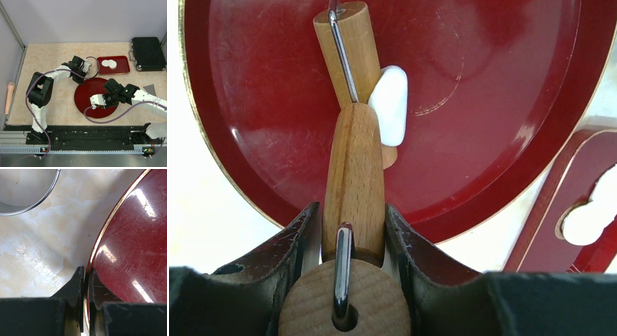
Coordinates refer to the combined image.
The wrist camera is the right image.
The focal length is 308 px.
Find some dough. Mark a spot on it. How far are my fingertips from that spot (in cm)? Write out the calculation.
Where the fingertips would meet: pixel (350, 210), depth: about 14.9 cm
Dough: pixel (389, 105), depth: about 17.8 cm
Ahead = object depth - fingertip depth = 17.8 - 14.9 = 2.9 cm
Right of the fingertips: about 2.2 cm
Down from the fingertips: about -5.6 cm
Total distance = sqrt(ahead^2 + right^2 + down^2) = sqrt(2.9^2 + 2.2^2 + (-5.6)^2) = 6.7 cm
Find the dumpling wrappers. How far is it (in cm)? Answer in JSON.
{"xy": [604, 202], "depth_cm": 35.9}
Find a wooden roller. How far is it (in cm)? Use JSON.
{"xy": [354, 165], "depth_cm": 13.5}
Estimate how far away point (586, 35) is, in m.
0.243
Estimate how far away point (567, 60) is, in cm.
25.7
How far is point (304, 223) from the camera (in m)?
0.116
